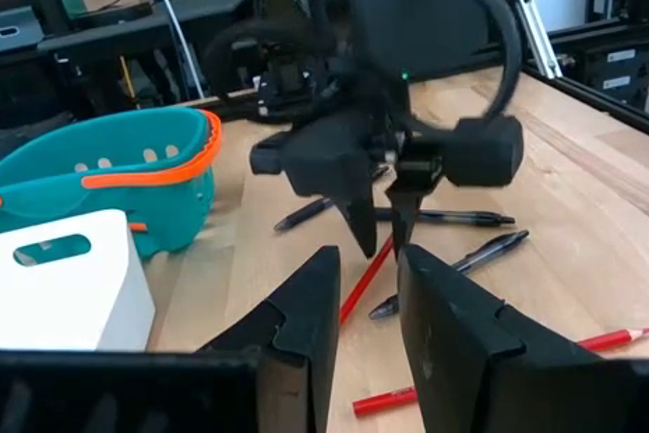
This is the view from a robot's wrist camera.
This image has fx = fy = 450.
Question: Which side of the basket at pixel (88, 189) do I nudge, right or left, so it ends up farther from the middle of the image? Answer in JSON.
Answer: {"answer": "right"}

Question: If we cropped this photo down to only its right half, would the part of the basket at pixel (88, 189) still be in it? Answer in JSON.
Answer: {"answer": "no"}

